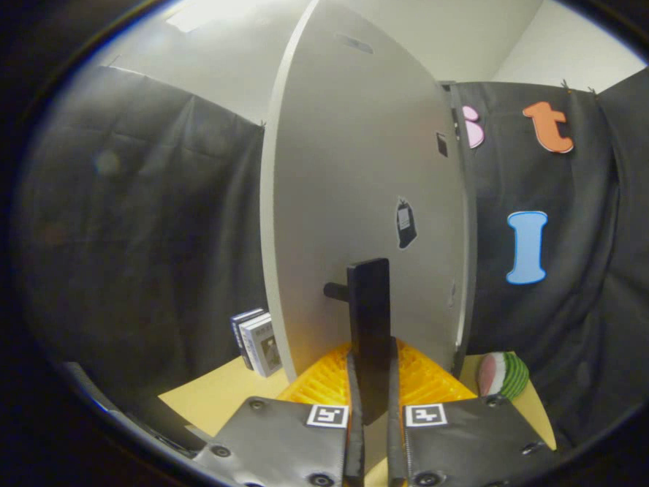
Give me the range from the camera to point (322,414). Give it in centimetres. 6.3 cm or so.
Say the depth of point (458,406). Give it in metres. Around 0.054 m.
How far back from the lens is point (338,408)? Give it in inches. About 2.7 in from the camera.
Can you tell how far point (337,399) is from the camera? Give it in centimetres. Roughly 7.9 cm from the viewpoint.
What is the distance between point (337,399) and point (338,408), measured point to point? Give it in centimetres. 1.2 cm
